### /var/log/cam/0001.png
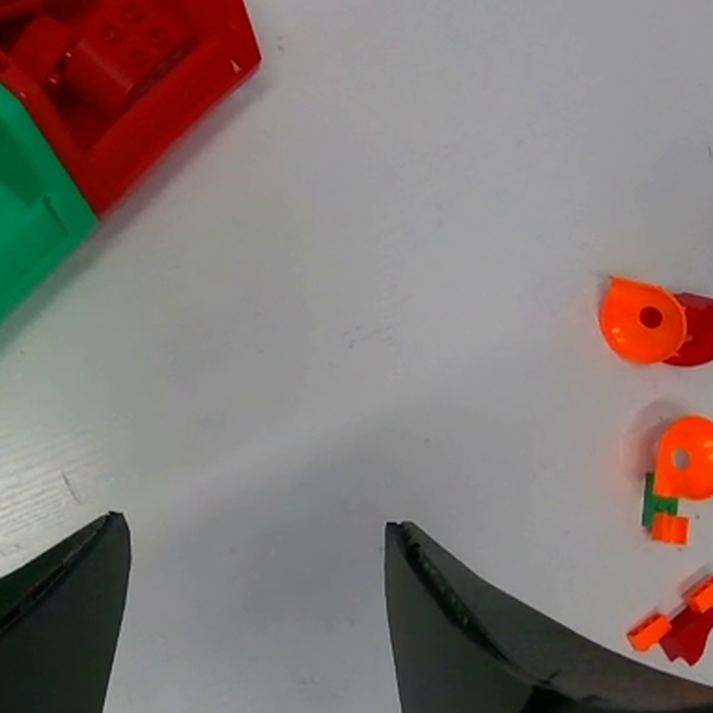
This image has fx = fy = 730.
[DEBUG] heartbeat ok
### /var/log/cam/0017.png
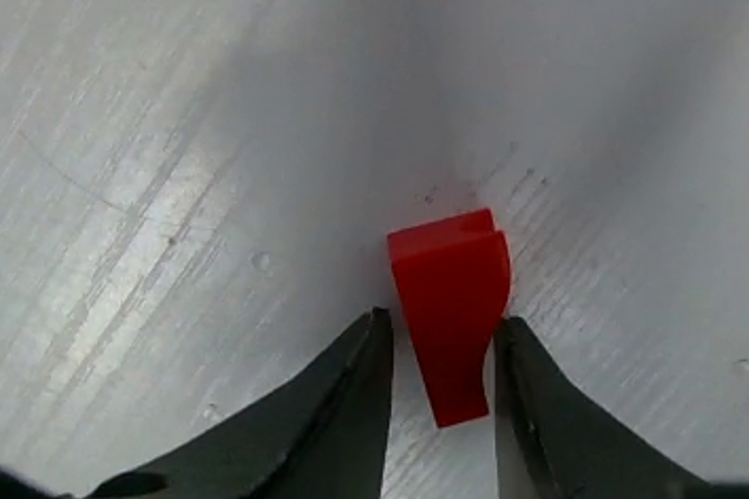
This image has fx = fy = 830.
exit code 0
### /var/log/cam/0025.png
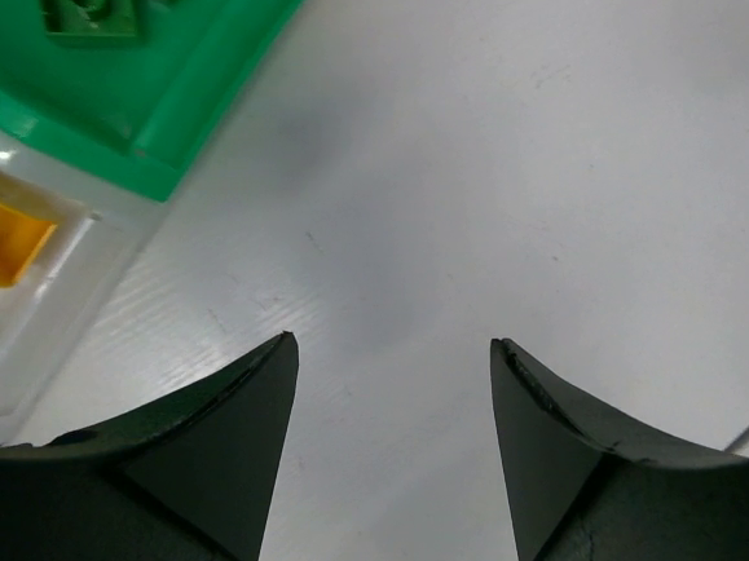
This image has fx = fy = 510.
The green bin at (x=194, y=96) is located 5.1 inches from the end effector's fingertips.
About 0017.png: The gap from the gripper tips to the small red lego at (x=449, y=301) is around 0.4 inches.
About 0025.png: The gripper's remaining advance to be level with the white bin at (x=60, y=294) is 1.5 inches.
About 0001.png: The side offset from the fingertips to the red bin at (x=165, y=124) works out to 2.1 inches left.
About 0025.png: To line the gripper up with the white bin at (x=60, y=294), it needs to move 5.2 inches left.
